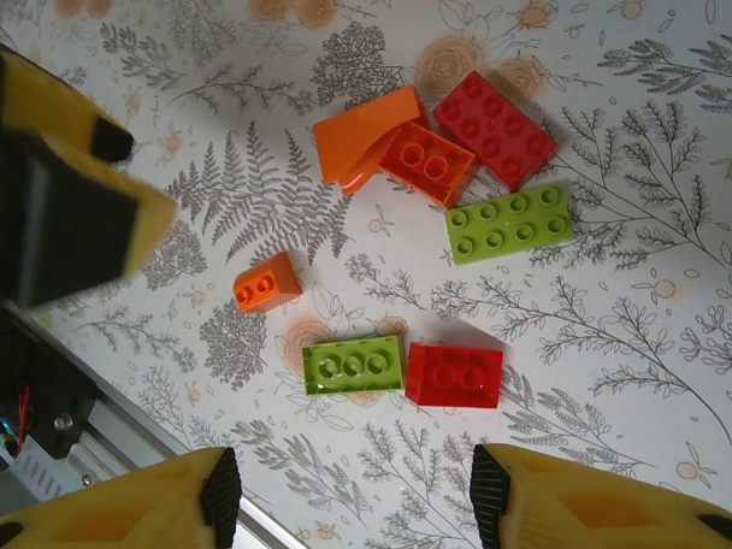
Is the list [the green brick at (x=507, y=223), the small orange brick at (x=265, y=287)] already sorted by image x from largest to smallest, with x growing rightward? yes
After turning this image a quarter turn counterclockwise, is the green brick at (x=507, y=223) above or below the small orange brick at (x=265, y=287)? above
